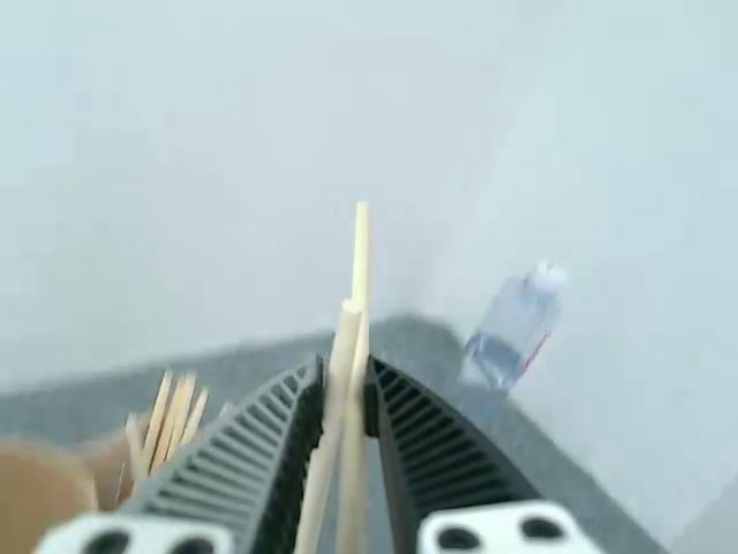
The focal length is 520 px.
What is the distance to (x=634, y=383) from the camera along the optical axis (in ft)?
2.19

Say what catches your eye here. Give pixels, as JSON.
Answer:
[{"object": "wooden chopstick", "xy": [361, 253]}]

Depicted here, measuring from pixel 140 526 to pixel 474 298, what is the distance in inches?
30.92

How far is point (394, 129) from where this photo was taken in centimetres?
61.1

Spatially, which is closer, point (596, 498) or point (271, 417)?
point (271, 417)

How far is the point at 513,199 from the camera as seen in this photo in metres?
0.75

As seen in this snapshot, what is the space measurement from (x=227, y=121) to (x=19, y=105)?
0.16 m

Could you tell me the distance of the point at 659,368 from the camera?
0.65m

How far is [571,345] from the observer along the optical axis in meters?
0.72

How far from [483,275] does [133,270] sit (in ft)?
1.63

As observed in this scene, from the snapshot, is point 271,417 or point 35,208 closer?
point 271,417

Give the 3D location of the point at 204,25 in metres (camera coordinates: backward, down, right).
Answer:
(-0.409, -0.189, -0.118)

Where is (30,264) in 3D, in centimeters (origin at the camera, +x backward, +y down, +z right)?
(-45.0, -0.5, -27.9)

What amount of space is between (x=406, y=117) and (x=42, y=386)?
0.48 m

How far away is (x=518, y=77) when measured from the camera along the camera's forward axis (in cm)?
68.4

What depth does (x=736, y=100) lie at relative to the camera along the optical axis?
0.57 metres

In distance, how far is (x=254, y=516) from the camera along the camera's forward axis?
78mm

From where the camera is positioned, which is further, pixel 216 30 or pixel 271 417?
pixel 216 30
